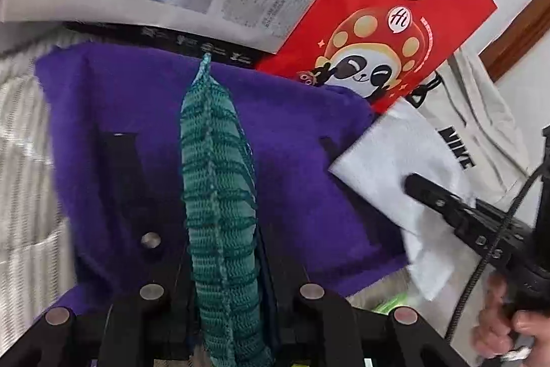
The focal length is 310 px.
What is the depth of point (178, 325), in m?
0.068
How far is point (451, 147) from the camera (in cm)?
38.5
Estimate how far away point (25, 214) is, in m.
0.162
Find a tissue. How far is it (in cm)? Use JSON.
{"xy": [385, 157], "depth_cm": 23.6}
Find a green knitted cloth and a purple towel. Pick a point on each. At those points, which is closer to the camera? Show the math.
Green knitted cloth: pixel (219, 207), depth ≈ 7.3 cm
Purple towel: pixel (154, 127), depth ≈ 23.8 cm
Depths: 7.3 < 23.8
Closer to the camera: green knitted cloth
